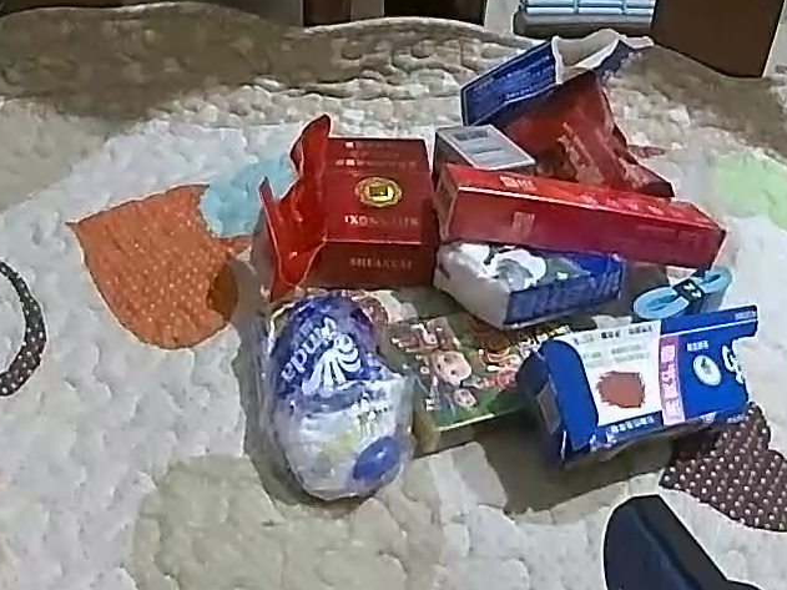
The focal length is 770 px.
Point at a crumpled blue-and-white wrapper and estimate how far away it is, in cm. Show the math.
Position in the image: (334, 397)
Opposite edges: (337, 293), (337, 502)
Size in pixels = 502 − 293 = 209 px
True size ≈ 8.5 cm
Depth = focal length × true size / size in pixels = 770 × 8.5 / 209 = 31.3 cm
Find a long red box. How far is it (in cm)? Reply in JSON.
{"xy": [575, 212], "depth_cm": 32.6}
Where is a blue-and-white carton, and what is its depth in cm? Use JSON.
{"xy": [644, 384], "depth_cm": 28.0}
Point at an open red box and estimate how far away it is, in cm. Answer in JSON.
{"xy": [351, 218], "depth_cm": 36.2}
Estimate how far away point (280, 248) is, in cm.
33.4
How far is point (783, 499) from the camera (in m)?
0.274
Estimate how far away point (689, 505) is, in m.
0.278
